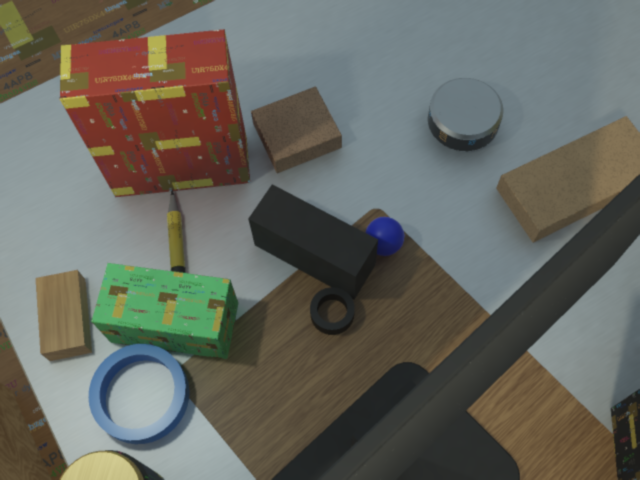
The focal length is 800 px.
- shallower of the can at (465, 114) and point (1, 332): The can at (465, 114)
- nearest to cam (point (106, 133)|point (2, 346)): Point (106, 133)
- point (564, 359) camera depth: 836 mm
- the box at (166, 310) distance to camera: 788 mm
